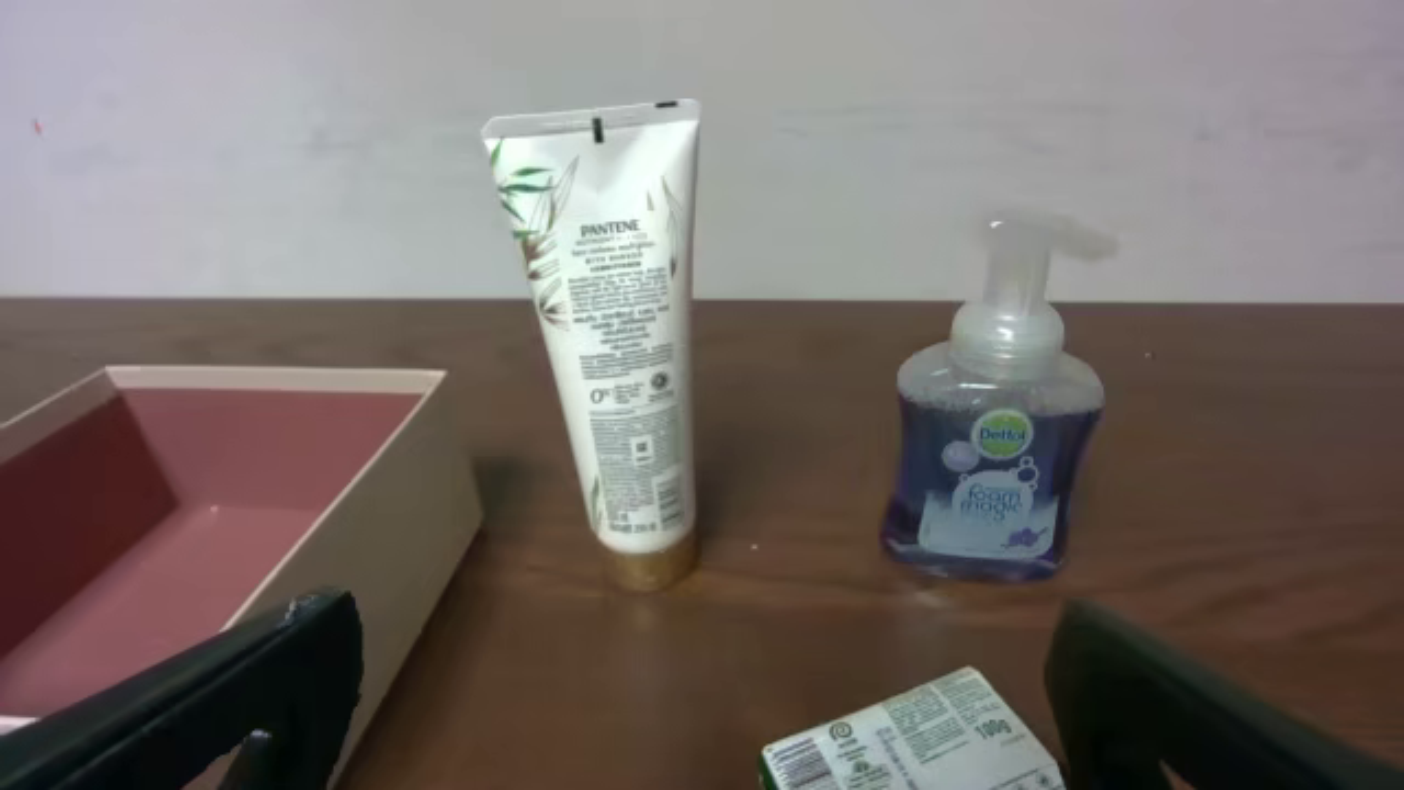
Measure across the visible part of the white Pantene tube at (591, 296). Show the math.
Real span: about 17.3 cm
Opposite edges: (591, 110), (591, 523)
Span in pixels = 523 - 110 = 413 px
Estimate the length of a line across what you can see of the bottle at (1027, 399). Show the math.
Real span: about 7.8 cm
Opposite edges: (899, 386), (1102, 407)
Span in pixels = sqrt((1102 - 899)^2 + (407 - 386)^2) = 204 px
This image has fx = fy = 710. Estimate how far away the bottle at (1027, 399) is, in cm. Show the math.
Depth = focal length * real span / span in pixels = 710 * 7.8 / 204 = 27.1 cm
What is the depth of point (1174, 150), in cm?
50.4
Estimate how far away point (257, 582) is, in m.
0.35
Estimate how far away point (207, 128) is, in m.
0.61
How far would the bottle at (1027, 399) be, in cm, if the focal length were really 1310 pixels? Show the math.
Depth = focal length * real span / span in pixels = 1310 * 7.8 / 204 = 50.1 cm
